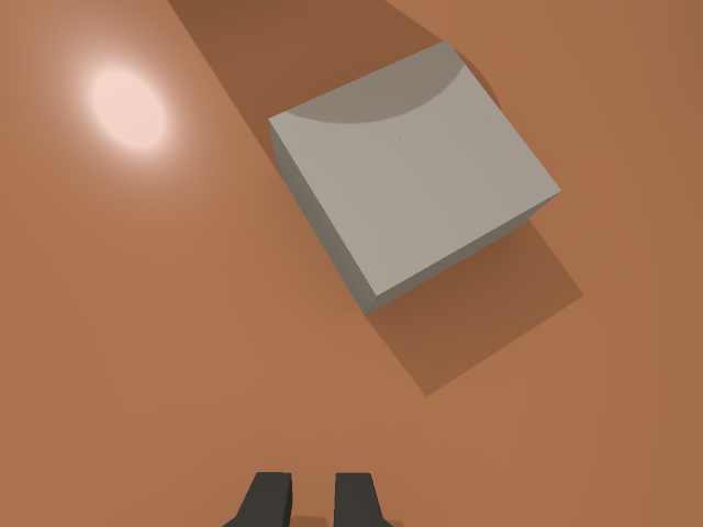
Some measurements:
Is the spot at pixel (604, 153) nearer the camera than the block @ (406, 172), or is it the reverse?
The nearer one is the block @ (406, 172).
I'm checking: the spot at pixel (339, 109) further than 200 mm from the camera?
No
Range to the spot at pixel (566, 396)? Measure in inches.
It's about 4.9 in away.
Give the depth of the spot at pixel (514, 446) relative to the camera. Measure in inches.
About 4.7 in from the camera.
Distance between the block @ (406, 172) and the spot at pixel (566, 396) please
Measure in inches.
Roughly 3.1 in.
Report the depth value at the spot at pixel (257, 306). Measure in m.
I'd estimate 0.124 m.
